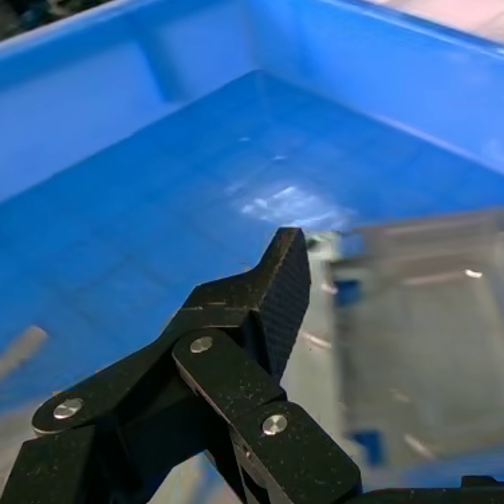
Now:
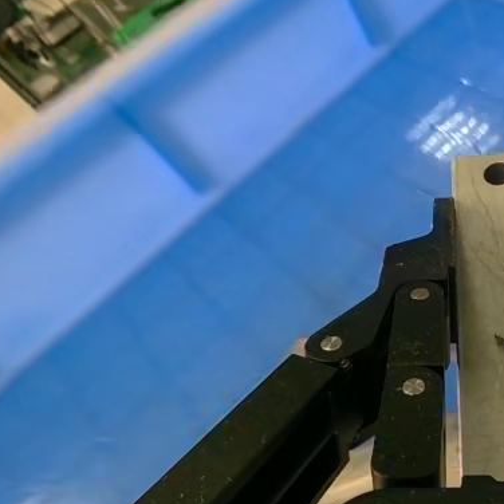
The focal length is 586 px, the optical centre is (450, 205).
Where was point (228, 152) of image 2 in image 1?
[0, 173]
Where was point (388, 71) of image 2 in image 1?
[179, 127]
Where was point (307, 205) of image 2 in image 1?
[74, 227]
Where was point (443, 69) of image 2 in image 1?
[229, 129]
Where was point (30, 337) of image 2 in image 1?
out of view
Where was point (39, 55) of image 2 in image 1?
out of view
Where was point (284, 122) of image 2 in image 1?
[70, 156]
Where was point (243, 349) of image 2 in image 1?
out of view
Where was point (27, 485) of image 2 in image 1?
out of view
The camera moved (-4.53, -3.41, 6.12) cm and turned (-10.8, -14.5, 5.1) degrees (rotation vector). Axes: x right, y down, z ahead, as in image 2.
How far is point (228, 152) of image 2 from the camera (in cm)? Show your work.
Same point in image 1: (0, 173)
Lens distortion: too large to triangulate
Depth by eye ≈ 27.5 cm
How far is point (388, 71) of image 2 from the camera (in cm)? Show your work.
Same point in image 1: (179, 127)
Lens distortion: small
Corrected for the turn = (179, 127) rotated by (10.8, 14.5, -5.1) degrees = (327, 39)
Disparity in x = 327 - 388 = -61 px
Pixels from centre = 327 - 450 = -123 px
Depth = (focal length · move right - pixels from centre · move ahead) / disparity = (586 · (-4.53) - (-123) · 6.12) / (-61) = (-2654.58 - (-752.76)) / (-61) = -1901.82 / (-61) = 31.2 cm
